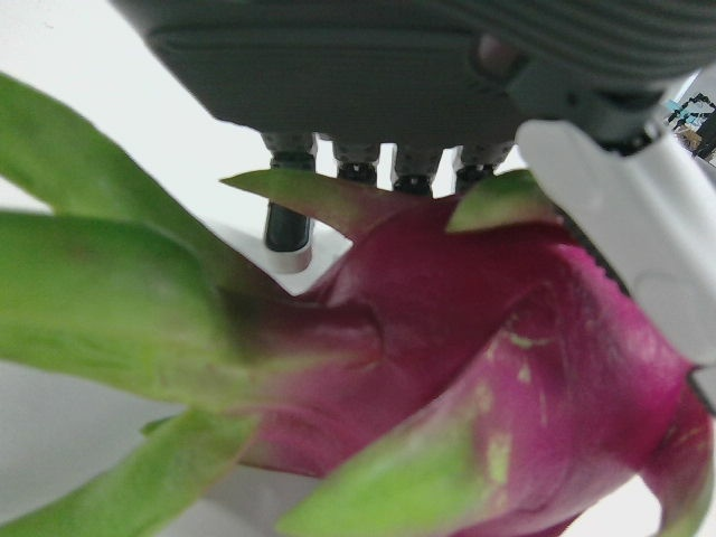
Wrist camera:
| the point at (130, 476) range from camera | 10.7 cm |
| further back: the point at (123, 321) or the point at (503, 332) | the point at (503, 332) |
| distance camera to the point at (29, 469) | 12.7 cm |
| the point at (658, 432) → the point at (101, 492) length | 12.0 cm |
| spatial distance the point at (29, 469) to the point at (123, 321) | 8.0 cm |
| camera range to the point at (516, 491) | 10.6 cm |
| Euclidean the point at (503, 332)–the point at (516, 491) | 3.3 cm |
